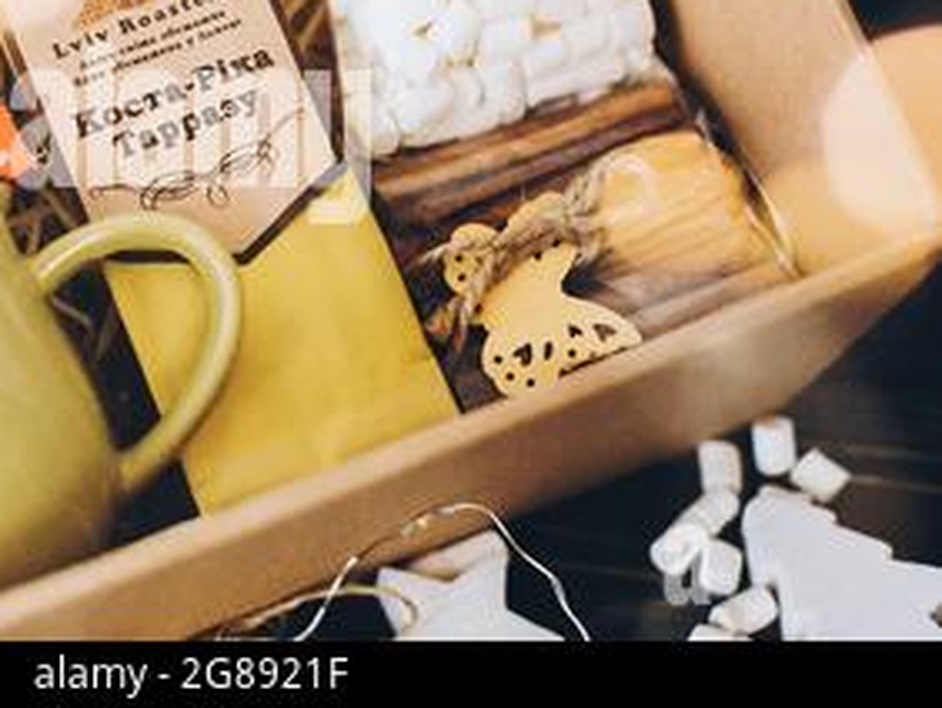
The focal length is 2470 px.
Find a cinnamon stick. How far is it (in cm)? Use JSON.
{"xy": [522, 155], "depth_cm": 63.5}
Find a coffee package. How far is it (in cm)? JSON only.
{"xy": [195, 125], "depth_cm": 62.3}
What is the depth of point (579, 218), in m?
0.626
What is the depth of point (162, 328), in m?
0.611
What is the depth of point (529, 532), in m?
0.638
